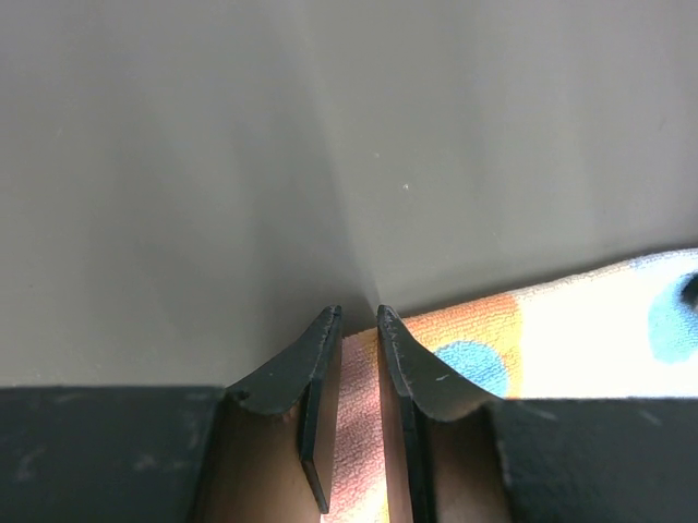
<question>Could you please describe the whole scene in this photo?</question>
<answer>A dark two-fingered gripper reaches in from the bottom of the view, over a plain grey surface. Between and beside its fingers lies a fabric item with pink, orange and white areas and blue round spots. The rest of the grey surface is mostly bare, apart from a couple of tiny pale specks.</answer>
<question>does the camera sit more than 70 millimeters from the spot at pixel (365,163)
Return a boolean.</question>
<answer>true</answer>
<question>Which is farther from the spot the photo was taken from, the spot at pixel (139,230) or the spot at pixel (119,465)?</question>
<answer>spot at pixel (139,230)</answer>
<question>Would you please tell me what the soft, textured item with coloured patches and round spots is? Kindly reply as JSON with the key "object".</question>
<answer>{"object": "towel"}</answer>
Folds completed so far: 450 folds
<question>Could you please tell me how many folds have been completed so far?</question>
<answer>450 folds</answer>
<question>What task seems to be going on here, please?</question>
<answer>Grasping or handling a piece of fabric</answer>
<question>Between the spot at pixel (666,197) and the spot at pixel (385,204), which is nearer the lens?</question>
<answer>spot at pixel (385,204)</answer>
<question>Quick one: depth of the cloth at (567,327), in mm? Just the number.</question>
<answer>182</answer>
